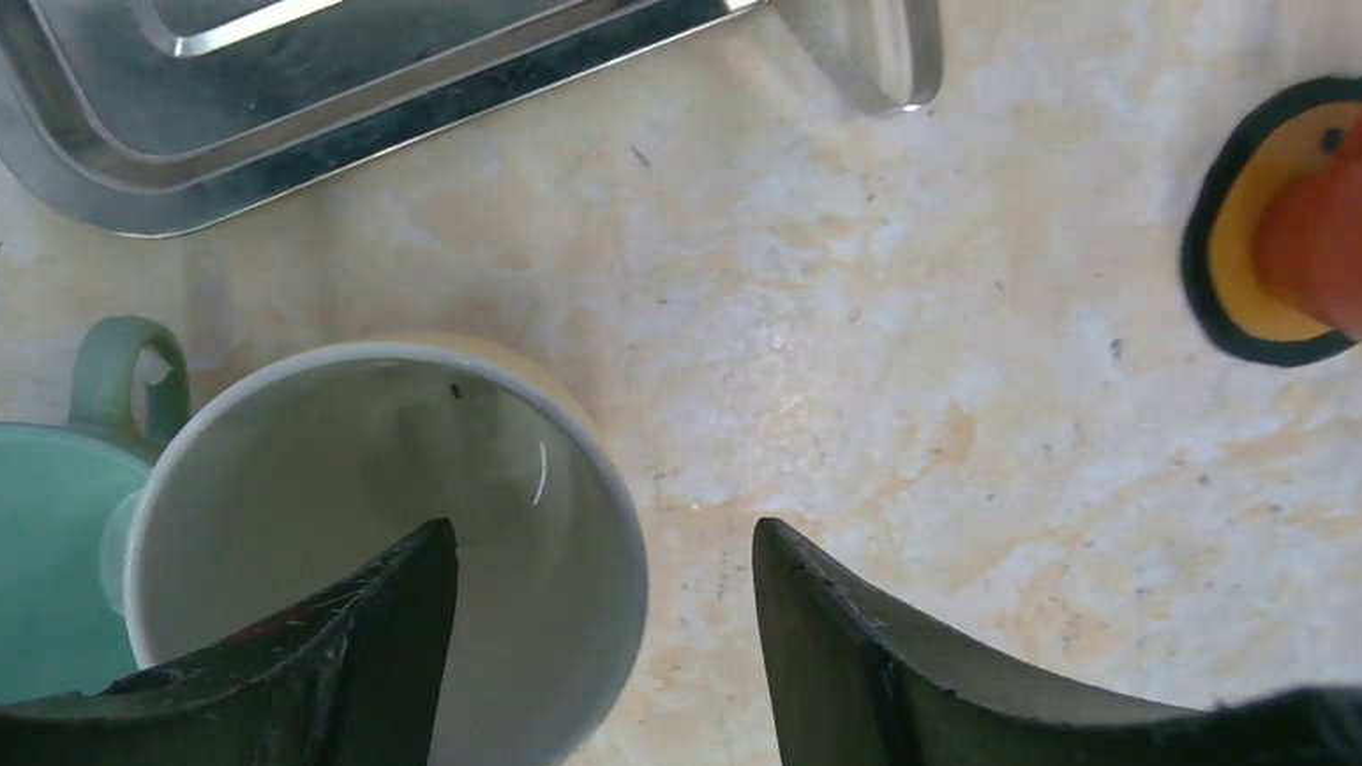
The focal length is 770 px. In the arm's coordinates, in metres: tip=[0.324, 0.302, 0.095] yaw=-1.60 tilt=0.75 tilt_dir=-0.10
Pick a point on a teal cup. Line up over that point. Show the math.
Teal cup: pixel (4, 495)
Spot straight below the gripper: (604, 533)
Gap right in the image ≈ -0.132 m
Gap up in the image ≈ 0.002 m
Image right, in the arm's axes = (cos(yaw), sin(yaw)) = (cos(-1.60), sin(-1.60)) = (-0.029, -1.000)
Image up, in the arm's axes = (-sin(yaw), cos(yaw)) = (1.000, -0.029)
Move = gap right * image right + gap up * image up = -0.132 * (-0.029, -1.000) + 0.002 * (1.000, -0.029) = (0.006, 0.132) m
Goal = tip + move = (0.324, 0.302) + (0.006, 0.132) = (0.330, 0.434) m
Distance to move = sqrt(0.006^2 + 0.132^2) = 0.132 m
Lined up before the move (within 0.02 m)? 0.132 >= 0.02, so no
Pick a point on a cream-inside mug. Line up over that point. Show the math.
Cream-inside mug: pixel (397, 431)
Spot straight below the gripper: (604, 533)
Gap right in the image ≈ -0.054 m
Gap up in the image ≈ 0.011 m
Image right, in the arm's axes = (cos(yaw), sin(yaw)) = (cos(-1.60), sin(-1.60)) = (-0.029, -1.000)
Image up, in the arm's axes = (-sin(yaw), cos(yaw)) = (1.000, -0.029)
Move = gap right * image right + gap up * image up = -0.054 * (-0.029, -1.000) + 0.011 * (1.000, -0.029) = (0.013, 0.054) m
Goal = tip + move = (0.324, 0.302) + (0.013, 0.054) = (0.337, 0.356) m
Distance to move = sqrt(0.013^2 + 0.054^2) = 0.056 m
Lined up before the move (within 0.02 m)? 0.056 >= 0.02, so no
